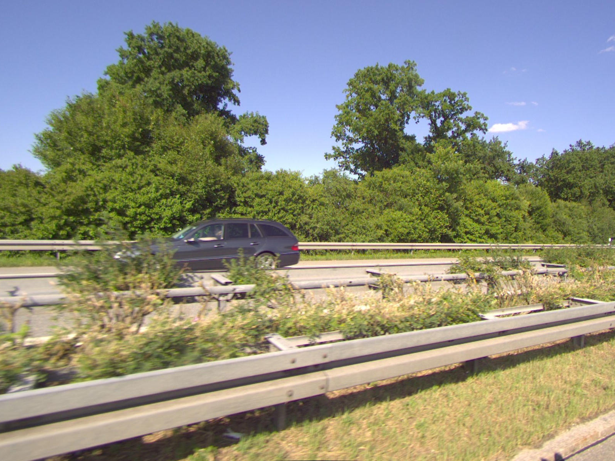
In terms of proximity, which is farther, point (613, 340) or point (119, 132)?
point (119, 132)

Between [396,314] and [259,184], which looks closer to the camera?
[396,314]

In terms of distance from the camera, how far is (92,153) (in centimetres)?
1826

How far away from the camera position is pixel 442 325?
324 cm

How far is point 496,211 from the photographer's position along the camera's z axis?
2808 cm

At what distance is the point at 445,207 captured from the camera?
83.7 feet

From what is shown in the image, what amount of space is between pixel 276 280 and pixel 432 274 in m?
2.17

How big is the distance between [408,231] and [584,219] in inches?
980

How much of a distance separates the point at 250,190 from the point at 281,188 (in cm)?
151

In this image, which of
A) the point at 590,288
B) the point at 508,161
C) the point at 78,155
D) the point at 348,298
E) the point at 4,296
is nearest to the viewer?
the point at 4,296

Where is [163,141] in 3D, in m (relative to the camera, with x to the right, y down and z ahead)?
(-7.30, -4.33, 19.59)

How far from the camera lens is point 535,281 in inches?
199

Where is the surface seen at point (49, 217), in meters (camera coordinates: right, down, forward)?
(-9.21, -0.44, 13.89)

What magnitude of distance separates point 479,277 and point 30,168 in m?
17.6

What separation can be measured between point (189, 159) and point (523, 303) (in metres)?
16.1

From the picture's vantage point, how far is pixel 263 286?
366 cm

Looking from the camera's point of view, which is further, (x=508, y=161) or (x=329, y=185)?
(x=508, y=161)

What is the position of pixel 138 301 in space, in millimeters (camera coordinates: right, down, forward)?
(-1167, 472, 2659)

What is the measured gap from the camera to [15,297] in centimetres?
277

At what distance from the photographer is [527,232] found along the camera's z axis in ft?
102

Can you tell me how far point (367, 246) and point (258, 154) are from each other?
22.8 meters

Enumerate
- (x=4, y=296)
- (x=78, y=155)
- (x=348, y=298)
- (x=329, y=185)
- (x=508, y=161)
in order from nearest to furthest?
(x=4, y=296) → (x=348, y=298) → (x=78, y=155) → (x=329, y=185) → (x=508, y=161)

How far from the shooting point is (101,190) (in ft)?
51.7
